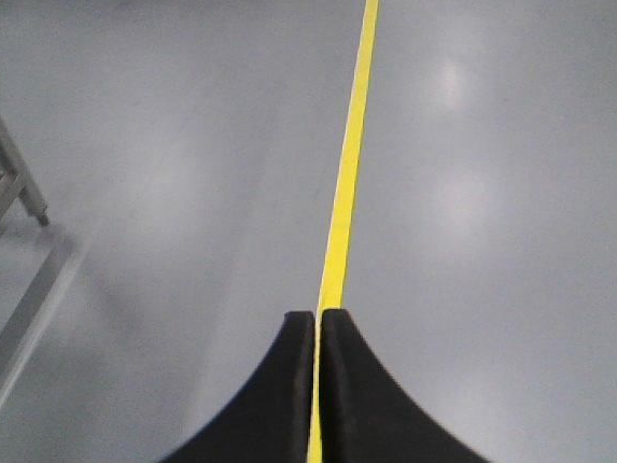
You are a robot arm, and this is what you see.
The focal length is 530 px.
distance from camera to the spot at pixel x=110, y=134?
(1) 1.76 m (2) 0.69 m (3) 0.43 m (4) 1.10 m
Answer: (1)
Depth ordering question: the spot at pixel x=545, y=195 in front of the spot at pixel x=346, y=83 relative to the camera?
(1) Yes (2) No
Answer: (1)
Now determine: the spot at pixel x=346, y=154 or the spot at pixel x=420, y=23, which is farther from the camera?
(1) the spot at pixel x=420, y=23 (2) the spot at pixel x=346, y=154
Answer: (1)
Depth-wise, which is further back, the spot at pixel x=530, y=294 or the spot at pixel x=167, y=177?
(1) the spot at pixel x=167, y=177 (2) the spot at pixel x=530, y=294
Answer: (1)
The spot at pixel x=346, y=83 from the spot at pixel x=110, y=134, distance?
(1) 1.62 m (2) 0.84 m (3) 3.11 m
Answer: (2)
